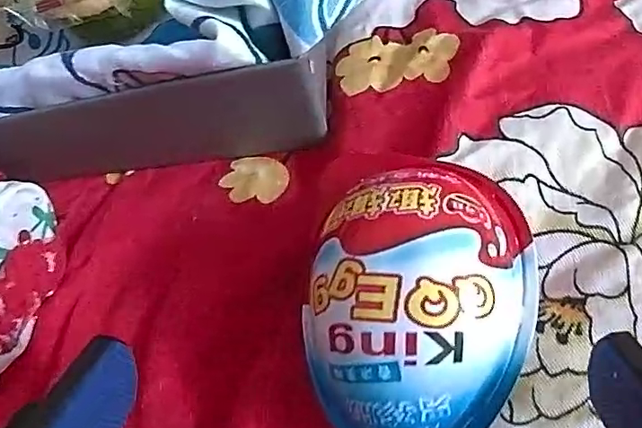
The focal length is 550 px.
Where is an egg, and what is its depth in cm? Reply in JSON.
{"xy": [417, 316], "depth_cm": 9.9}
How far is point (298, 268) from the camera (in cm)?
14.7
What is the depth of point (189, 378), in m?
0.13
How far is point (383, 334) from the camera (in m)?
0.10
